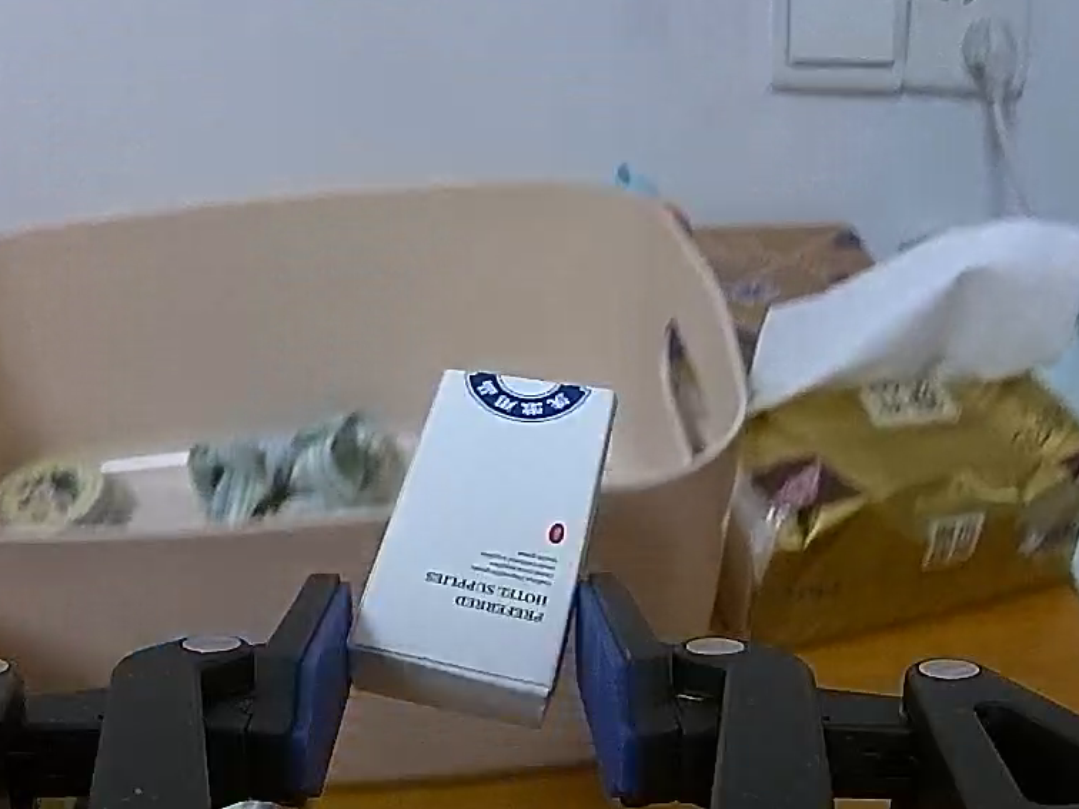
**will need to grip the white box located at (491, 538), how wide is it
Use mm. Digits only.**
28

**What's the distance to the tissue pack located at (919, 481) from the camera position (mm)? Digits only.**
318

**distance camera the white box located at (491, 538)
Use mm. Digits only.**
146

